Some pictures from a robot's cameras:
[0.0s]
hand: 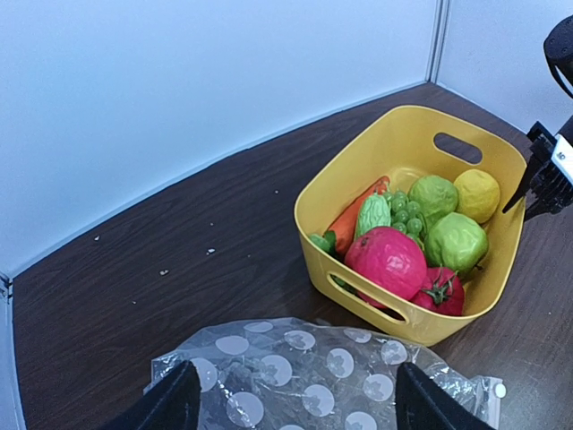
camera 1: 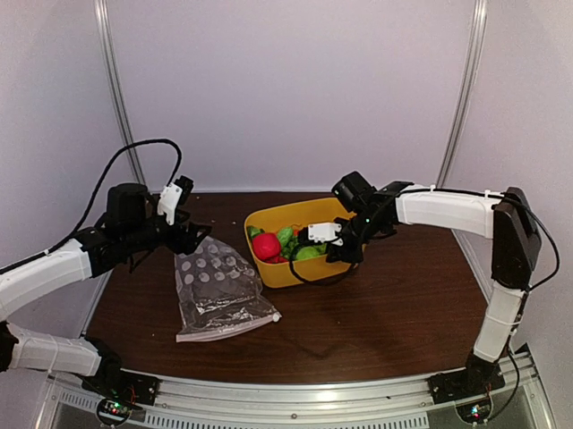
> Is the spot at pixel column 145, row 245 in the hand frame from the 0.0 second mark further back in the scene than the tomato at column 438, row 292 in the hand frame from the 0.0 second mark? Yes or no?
yes
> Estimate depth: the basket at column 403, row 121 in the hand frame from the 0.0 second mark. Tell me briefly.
Estimated at 16.1 inches.
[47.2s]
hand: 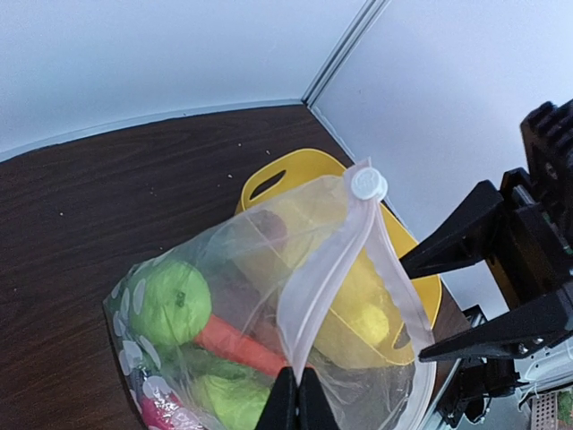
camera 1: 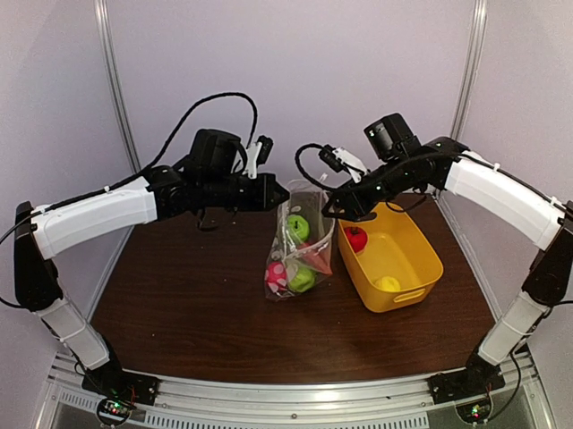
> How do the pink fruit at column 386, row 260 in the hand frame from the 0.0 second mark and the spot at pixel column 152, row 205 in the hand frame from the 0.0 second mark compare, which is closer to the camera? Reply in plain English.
Should be the pink fruit at column 386, row 260 in the hand frame from the 0.0 second mark.
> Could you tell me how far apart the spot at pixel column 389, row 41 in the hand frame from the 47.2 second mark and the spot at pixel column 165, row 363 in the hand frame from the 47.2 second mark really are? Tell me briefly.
They're about 28.6 inches apart.
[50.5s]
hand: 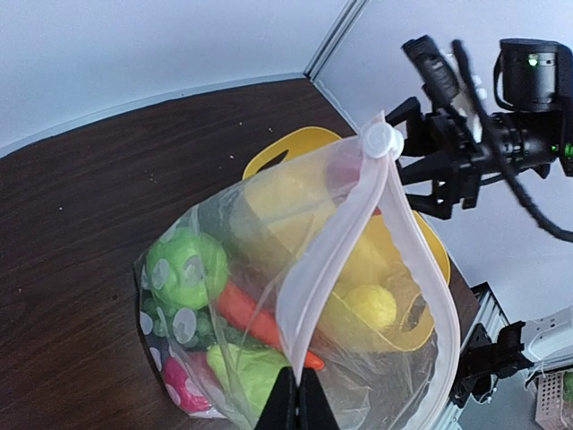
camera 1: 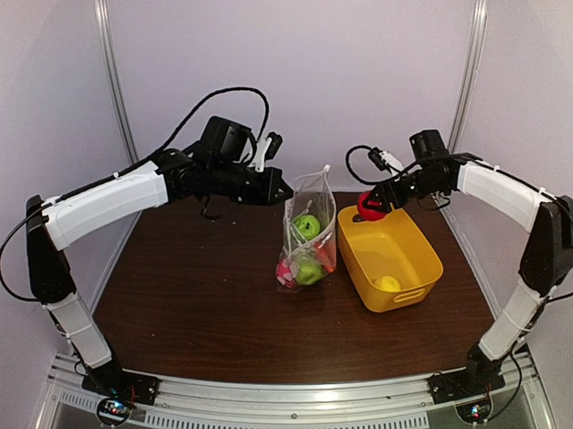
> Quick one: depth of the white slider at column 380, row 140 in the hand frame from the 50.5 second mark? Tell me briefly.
4.6 inches from the camera.
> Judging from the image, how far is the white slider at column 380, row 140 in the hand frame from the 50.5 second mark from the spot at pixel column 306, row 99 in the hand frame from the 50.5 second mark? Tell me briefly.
23.5 inches or so.
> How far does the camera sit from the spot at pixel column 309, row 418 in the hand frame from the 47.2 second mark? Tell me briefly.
It's roughly 2.5 inches from the lens.
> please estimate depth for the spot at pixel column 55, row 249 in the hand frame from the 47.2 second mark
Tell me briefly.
That's 11.8 inches.
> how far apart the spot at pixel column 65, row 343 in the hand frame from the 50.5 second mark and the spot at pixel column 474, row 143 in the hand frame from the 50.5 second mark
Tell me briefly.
That's roughly 18.0 inches.
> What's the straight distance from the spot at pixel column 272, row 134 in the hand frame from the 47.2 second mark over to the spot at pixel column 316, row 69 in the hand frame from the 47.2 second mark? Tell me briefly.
Straight line: 9.5 inches.
